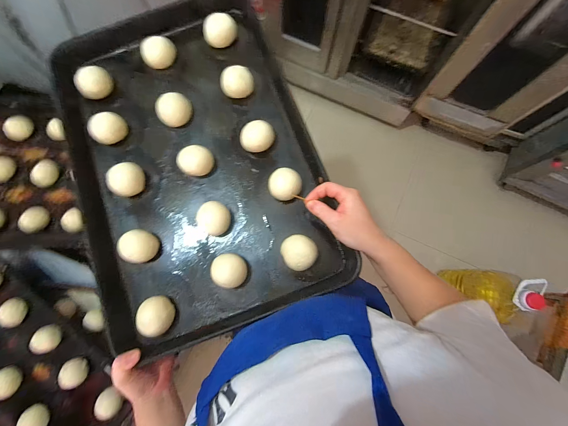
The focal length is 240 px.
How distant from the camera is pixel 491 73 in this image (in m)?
1.236

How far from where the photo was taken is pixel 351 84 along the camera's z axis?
1.545m

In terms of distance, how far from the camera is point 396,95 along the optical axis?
145.0cm

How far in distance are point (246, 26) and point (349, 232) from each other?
1.519 feet

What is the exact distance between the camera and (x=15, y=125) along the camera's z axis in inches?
8.80

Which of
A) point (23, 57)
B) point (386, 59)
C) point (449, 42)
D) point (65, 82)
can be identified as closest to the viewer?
point (65, 82)

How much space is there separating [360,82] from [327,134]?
1.573 feet

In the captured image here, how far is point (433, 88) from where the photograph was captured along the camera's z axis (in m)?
1.223

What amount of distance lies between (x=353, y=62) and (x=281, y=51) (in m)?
0.445

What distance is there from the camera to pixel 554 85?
102.5 cm

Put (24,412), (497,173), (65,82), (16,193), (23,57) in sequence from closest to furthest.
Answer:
(65,82), (24,412), (16,193), (23,57), (497,173)

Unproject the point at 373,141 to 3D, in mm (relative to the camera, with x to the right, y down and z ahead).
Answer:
(697, -562, 1890)

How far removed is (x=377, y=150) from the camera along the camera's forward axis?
6.331ft

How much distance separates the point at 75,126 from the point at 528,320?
6.374ft

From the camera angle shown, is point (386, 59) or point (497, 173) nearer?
point (386, 59)

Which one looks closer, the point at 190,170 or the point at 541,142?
the point at 190,170

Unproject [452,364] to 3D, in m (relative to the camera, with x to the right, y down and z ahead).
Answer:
(0.152, 0.137, 0.218)

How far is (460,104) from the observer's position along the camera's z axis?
4.651 ft

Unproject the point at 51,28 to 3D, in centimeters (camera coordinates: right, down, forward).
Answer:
(-79.5, -63.1, 82.6)

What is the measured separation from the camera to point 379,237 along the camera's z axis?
1.160ft

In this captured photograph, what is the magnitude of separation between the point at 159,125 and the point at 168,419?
19.72 inches

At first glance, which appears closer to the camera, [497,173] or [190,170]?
[190,170]

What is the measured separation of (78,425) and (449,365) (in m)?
0.824
